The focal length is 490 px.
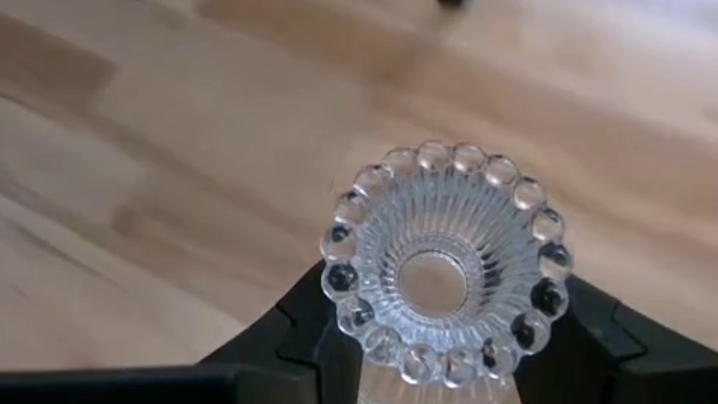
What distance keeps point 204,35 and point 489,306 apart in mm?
250

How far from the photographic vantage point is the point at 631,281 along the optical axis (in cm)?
21.3

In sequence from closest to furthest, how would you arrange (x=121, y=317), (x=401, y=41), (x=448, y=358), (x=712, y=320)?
(x=448, y=358), (x=712, y=320), (x=121, y=317), (x=401, y=41)

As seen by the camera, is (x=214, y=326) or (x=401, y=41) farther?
(x=401, y=41)

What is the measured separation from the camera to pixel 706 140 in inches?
8.88

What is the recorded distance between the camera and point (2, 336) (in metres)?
0.242

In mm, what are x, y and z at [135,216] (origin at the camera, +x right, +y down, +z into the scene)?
(-111, 7, 251)

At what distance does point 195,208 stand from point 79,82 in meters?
0.107

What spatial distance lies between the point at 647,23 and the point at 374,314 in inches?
9.91

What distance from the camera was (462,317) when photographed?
0.270 feet

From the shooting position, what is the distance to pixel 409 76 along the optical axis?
0.255 meters

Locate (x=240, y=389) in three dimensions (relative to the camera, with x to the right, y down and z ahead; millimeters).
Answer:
(-9, 14, 37)

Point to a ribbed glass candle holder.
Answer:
[438,284]

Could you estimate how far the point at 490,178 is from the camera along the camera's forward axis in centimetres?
8.2

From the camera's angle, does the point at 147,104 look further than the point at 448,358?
Yes

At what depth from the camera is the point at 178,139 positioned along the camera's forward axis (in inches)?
10.25

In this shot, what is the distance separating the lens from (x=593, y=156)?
0.757 feet

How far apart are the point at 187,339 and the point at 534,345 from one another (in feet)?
0.629
